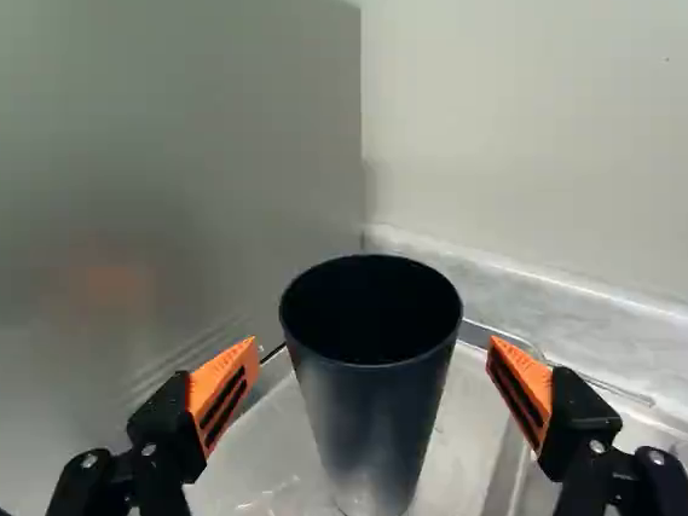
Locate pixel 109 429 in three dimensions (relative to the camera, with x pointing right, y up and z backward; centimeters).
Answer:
(-15.2, -11.2, -19.2)

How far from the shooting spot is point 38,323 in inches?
5.99

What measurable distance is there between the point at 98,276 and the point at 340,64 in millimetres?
241

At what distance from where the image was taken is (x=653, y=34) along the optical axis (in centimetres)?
20.3

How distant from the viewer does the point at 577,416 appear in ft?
0.293

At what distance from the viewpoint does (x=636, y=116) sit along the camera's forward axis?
0.225 m

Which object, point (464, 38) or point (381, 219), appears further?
point (381, 219)

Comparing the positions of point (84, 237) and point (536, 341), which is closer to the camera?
point (84, 237)

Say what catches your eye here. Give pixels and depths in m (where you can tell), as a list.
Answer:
- cup [377, 441]: 0.128 m
- clear-looking tray [269, 467]

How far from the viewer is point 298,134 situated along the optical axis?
24.8 cm

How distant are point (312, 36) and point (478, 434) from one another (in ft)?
1.153

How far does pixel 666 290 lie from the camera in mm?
248

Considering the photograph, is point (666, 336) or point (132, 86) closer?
point (132, 86)

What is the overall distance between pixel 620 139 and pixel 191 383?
1.180ft

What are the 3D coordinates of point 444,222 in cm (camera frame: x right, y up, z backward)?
(12.8, 4.5, -36.4)

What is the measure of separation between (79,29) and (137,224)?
3.50 inches

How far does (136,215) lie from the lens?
0.174 m

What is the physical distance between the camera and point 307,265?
302mm
